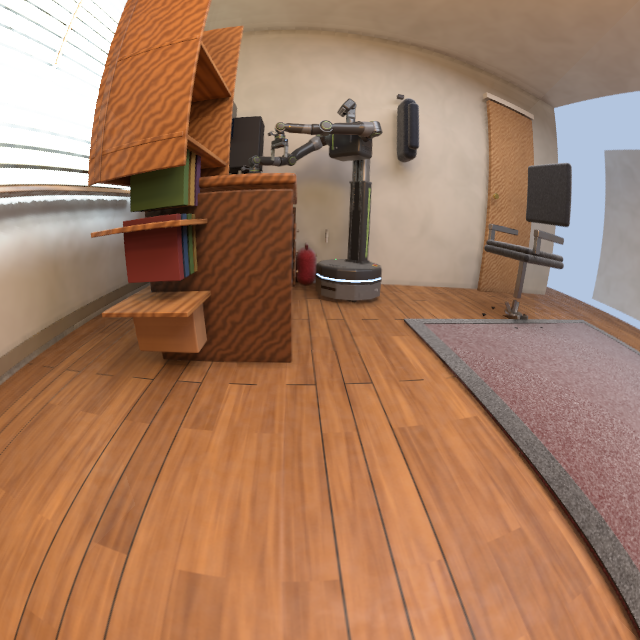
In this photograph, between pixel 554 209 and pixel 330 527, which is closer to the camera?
pixel 330 527

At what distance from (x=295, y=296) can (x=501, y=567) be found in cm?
201.5

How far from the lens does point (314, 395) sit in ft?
3.086

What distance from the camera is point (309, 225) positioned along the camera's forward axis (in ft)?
7.813

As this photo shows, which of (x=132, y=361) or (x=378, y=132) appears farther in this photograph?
(x=378, y=132)

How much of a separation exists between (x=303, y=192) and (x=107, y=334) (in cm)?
193.2

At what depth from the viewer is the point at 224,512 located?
483mm

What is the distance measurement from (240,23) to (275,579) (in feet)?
11.625

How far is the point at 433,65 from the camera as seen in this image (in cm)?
179.9

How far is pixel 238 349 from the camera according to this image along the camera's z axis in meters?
1.106

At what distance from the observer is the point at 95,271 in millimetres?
1527

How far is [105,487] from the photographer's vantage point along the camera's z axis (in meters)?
0.455

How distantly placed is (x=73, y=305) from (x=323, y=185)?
2230 millimetres

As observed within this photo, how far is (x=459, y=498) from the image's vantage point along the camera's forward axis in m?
0.514

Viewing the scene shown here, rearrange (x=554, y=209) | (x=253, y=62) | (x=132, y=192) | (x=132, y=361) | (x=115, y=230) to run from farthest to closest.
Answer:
(x=253, y=62), (x=554, y=209), (x=132, y=361), (x=132, y=192), (x=115, y=230)

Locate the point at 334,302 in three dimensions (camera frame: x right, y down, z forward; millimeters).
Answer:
(106, -128, 1995)

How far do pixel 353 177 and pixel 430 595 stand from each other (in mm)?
2301

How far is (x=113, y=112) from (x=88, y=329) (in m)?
1.396

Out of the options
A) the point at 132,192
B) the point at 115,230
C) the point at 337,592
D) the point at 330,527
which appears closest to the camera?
the point at 337,592

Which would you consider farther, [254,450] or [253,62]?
[253,62]

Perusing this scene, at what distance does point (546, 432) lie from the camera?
0.652 m

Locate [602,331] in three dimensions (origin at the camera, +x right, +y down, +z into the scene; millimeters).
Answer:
(2592, 105, 1543)

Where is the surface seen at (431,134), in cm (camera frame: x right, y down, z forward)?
(110.1, -183.2, 211.1)
